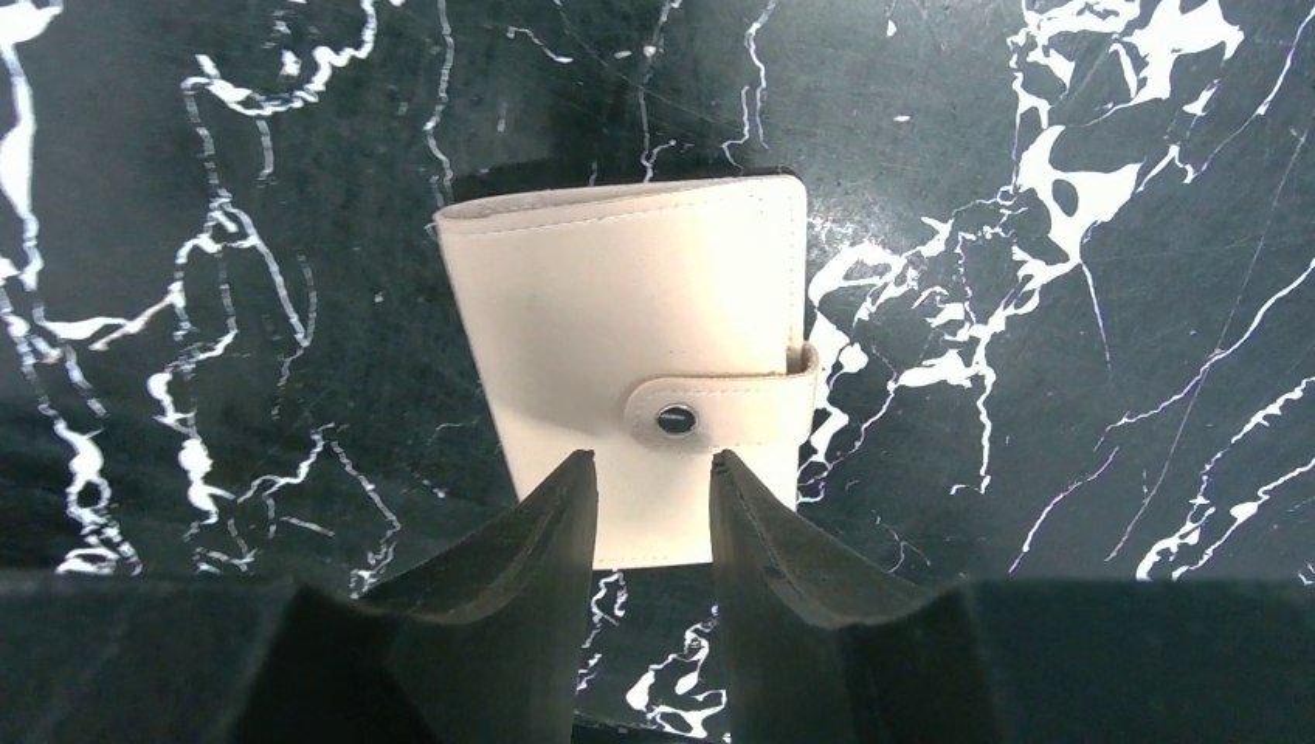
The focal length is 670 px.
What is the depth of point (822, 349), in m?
0.172
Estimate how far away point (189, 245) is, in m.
0.161
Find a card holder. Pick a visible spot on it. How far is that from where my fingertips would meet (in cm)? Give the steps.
Where the fingertips would meet: pixel (650, 465), depth ≈ 14.9 cm
Card holder: pixel (627, 285), depth ≈ 14.2 cm
Forward = object depth − fingertip depth = 14.2 − 14.9 = -0.7 cm
Right of the fingertips ≈ -0.5 cm
Down from the fingertips ≈ -3.9 cm
Total distance = √(forward² + right² + down²) = √((-0.7)² + (-0.5)² + (-3.9)²) = 4.0 cm
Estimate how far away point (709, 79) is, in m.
0.138
